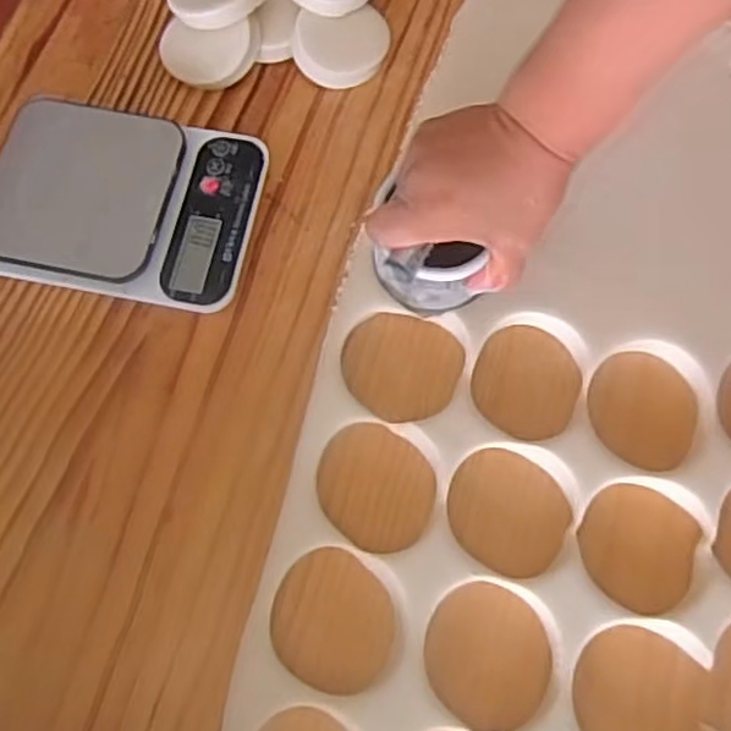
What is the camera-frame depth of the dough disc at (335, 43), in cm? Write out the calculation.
Edges: (291, 46), (390, 46)
Actual size across the view ≈ 7.9 cm
Apparent size = 390 − 291 = 99 px
Focal length ≈ 790 px
Depth = focal length × actual size ÷ apparent size = 790 × 7.9 ÷ 99 = 63.0 cm
